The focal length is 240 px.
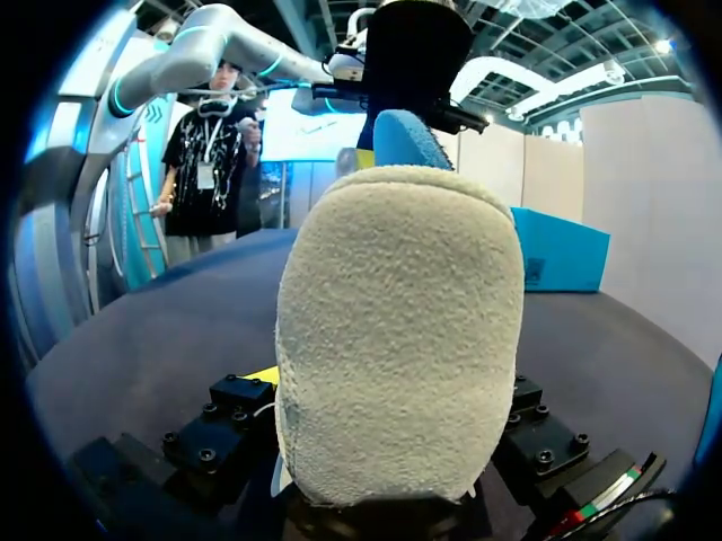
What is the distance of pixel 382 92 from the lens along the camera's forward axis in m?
0.132

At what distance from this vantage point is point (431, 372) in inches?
1.78

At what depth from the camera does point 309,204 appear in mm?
2043

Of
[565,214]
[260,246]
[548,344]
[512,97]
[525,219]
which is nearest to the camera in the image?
[548,344]

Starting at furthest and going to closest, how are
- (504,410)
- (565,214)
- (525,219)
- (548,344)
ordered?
(565,214)
(525,219)
(548,344)
(504,410)

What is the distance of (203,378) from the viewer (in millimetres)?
130

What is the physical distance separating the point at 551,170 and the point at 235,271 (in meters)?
2.464

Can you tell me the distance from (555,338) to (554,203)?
212.9cm

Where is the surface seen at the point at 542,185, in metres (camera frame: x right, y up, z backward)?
(1.605, 0.892, -1.774)

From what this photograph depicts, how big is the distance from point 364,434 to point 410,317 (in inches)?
1.07

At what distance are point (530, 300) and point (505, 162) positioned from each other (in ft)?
7.548

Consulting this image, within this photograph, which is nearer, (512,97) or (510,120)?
(512,97)

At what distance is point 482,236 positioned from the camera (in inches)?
1.93

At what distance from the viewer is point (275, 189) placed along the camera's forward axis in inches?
75.65

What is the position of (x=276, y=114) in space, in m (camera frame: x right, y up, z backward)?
(-0.782, 1.276, -1.420)

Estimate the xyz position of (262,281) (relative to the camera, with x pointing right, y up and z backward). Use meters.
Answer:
(-0.171, -0.006, -0.326)

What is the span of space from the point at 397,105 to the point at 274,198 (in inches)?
83.84

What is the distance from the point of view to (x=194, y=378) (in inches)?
4.97

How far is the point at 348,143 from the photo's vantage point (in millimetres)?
1576

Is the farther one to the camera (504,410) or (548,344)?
(548,344)

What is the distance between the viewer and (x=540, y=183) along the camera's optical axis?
5.846ft

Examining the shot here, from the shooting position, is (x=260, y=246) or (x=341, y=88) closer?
(x=341, y=88)

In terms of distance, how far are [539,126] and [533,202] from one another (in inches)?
155.18
